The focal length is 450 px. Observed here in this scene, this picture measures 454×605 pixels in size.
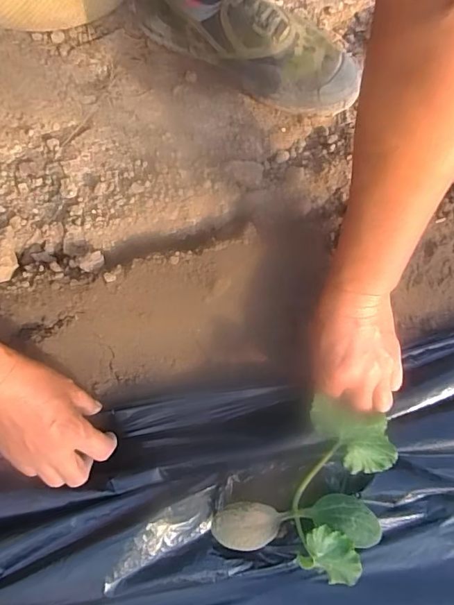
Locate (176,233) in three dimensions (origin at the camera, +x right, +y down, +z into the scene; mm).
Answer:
(-51, -70, 452)

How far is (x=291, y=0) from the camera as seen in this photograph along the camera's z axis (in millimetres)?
525

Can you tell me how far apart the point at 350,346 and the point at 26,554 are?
0.33 metres

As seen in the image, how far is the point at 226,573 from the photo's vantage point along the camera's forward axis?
38.5cm

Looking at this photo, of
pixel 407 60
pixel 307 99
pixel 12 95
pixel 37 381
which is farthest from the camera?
pixel 12 95

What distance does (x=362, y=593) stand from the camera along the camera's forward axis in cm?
38.6

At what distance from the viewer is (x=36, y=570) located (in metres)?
0.38

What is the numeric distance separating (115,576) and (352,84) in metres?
0.49

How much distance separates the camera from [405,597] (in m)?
0.38

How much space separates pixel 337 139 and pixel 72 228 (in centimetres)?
27.7

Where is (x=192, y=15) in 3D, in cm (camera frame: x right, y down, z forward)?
(-3.2, -26.4, 41.3)

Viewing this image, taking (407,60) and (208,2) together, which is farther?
(208,2)

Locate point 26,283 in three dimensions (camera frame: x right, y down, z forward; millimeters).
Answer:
(-191, -18, 427)

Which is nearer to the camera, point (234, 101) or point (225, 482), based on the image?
point (225, 482)

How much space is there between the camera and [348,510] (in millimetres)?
391

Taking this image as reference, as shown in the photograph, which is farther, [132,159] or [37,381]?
[132,159]

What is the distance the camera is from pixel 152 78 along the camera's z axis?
19.14 inches

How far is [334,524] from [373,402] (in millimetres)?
109

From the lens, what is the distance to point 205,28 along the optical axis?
41.5 cm

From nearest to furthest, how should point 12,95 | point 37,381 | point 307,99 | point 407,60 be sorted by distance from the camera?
1. point 407,60
2. point 37,381
3. point 307,99
4. point 12,95

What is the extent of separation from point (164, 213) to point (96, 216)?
0.07 m

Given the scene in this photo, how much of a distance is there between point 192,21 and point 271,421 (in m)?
0.39

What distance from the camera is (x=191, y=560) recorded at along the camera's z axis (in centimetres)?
38.7
